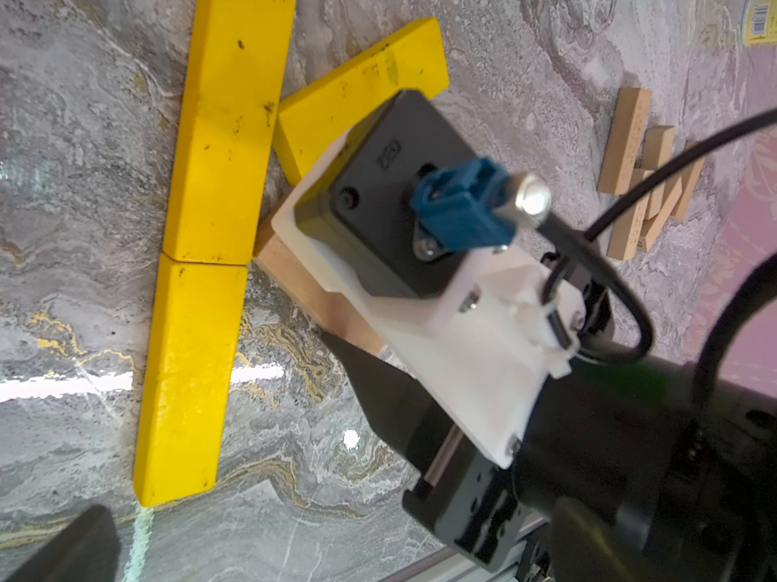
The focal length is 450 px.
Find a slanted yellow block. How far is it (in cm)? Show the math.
Pixel: (199, 291)
Opposite edges: (169, 501), (204, 264)
Apparent size = √((204 - 169)² + (501 - 264)²) = 240 px
Real size ≈ 8.9 cm
Distance from the camera = focal length · real size / apparent size = 450 · 8.9 / 240 = 16.7 cm
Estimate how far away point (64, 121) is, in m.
0.135
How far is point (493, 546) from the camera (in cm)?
15.4
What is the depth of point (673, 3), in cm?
36.3
